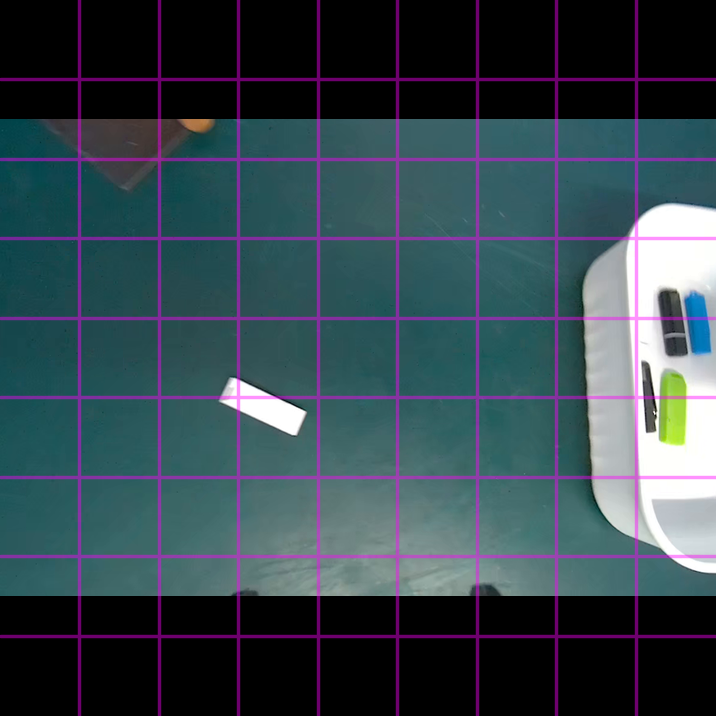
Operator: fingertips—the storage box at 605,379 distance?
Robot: 27.9 cm
